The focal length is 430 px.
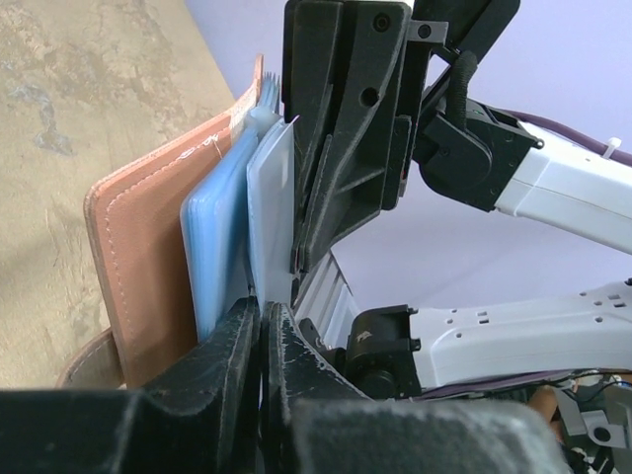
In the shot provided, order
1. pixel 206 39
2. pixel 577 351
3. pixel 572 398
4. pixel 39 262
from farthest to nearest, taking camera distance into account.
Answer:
pixel 572 398 > pixel 206 39 > pixel 577 351 > pixel 39 262

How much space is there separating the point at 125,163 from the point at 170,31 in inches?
9.72

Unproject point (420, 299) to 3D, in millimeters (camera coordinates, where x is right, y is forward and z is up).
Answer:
(175, 737, -107)

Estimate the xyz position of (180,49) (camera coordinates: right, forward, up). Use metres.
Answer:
(-0.173, 0.528, 0.237)

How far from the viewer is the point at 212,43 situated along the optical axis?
25.06 inches

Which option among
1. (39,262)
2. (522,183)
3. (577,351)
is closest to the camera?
(39,262)

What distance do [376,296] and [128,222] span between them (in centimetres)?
68.8

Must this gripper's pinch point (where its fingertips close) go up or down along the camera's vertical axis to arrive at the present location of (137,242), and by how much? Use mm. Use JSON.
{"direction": "up", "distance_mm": 24}

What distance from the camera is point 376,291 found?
754mm

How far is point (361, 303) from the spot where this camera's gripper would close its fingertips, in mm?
638

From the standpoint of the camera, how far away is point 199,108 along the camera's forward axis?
0.521 m

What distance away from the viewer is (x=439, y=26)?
20.6cm

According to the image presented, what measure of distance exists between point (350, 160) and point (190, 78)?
399mm

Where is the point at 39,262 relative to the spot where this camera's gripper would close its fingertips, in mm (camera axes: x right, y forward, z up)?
(-160, 114, 9)

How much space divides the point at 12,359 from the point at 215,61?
53.8 centimetres

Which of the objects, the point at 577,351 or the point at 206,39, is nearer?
the point at 577,351

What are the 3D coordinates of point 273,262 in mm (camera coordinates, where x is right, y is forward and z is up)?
(-14, 139, -8)

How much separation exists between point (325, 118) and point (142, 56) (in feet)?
1.142

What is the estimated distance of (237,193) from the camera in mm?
114

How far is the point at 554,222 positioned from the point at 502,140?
7.9 cm

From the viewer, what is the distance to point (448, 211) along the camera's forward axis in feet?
2.195

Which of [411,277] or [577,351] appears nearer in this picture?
[577,351]

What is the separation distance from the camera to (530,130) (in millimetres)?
301

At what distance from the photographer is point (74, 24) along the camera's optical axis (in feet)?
1.198

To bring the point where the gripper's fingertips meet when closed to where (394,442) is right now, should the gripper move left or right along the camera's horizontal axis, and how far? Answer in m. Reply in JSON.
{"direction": "right", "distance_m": 0.024}

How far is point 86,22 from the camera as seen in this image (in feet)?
1.251

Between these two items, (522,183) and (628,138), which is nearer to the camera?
(522,183)
